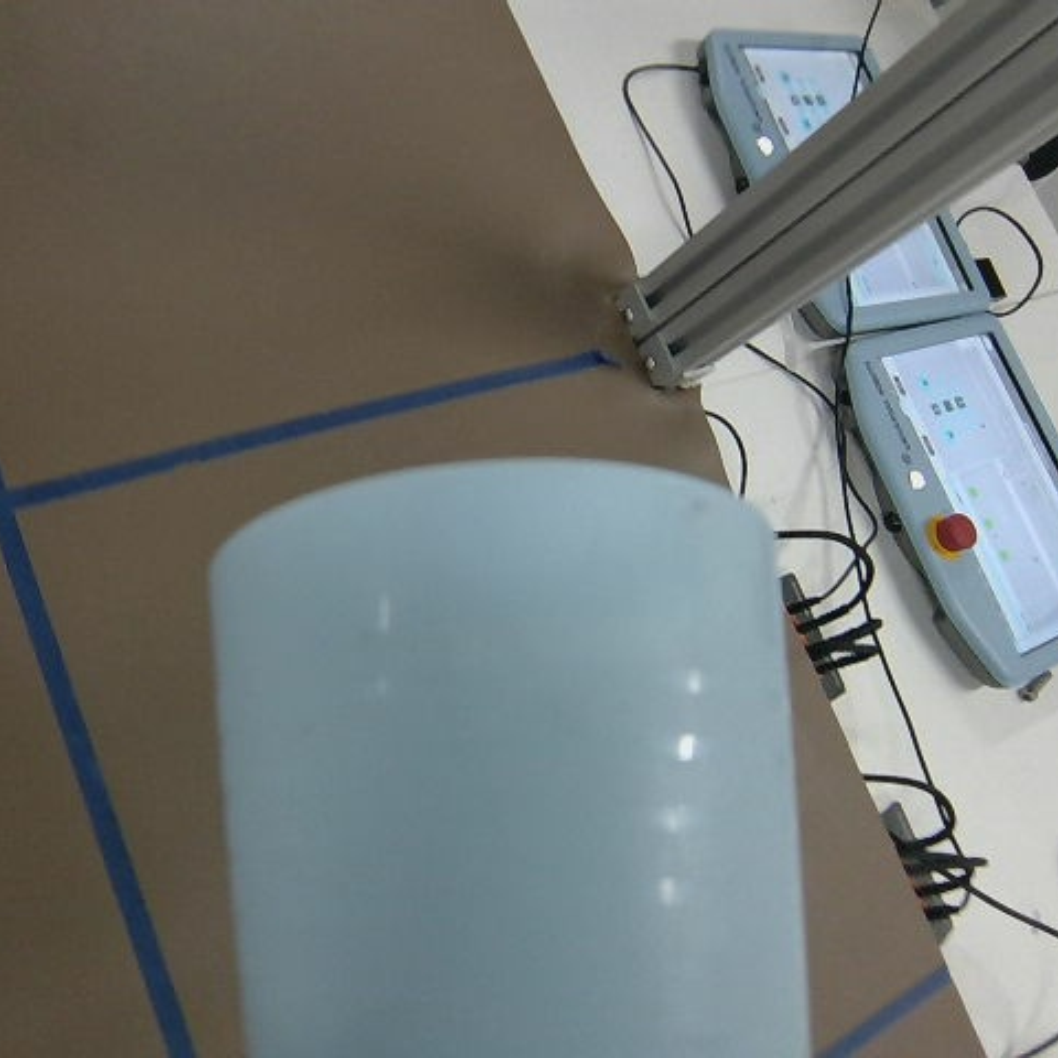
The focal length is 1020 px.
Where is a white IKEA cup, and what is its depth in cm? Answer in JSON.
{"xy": [505, 739], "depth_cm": 11.4}
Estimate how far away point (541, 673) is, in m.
0.115
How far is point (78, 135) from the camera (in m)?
0.470
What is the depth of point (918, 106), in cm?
45.1
